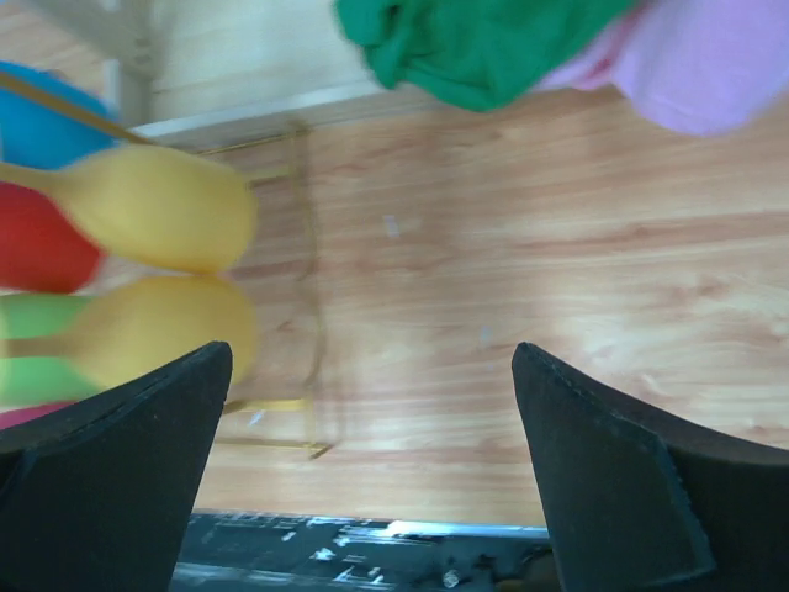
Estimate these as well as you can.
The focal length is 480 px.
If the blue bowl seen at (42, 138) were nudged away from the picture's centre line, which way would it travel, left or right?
left
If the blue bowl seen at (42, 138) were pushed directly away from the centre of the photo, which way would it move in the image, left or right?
left
